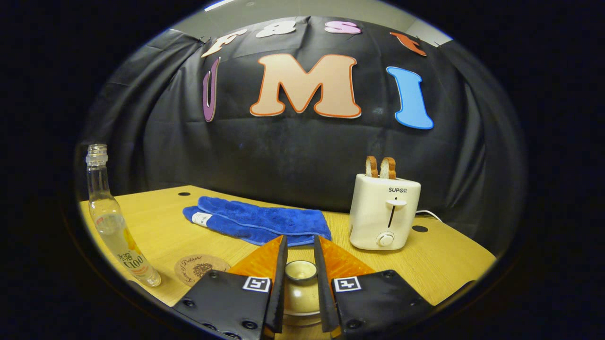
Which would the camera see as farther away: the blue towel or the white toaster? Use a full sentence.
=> Seen from the camera, of the blue towel and the white toaster the further one is the blue towel.
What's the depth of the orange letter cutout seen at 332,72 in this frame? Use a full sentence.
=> The camera is separated from the orange letter cutout seen at 332,72 by 41.9 centimeters.
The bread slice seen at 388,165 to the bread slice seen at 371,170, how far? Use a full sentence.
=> The direct distance between the bread slice seen at 388,165 and the bread slice seen at 371,170 works out to 5.0 centimeters.
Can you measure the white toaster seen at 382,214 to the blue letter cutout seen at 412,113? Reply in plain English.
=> Straight-line distance, the white toaster seen at 382,214 to the blue letter cutout seen at 412,113: 42.6 centimeters.
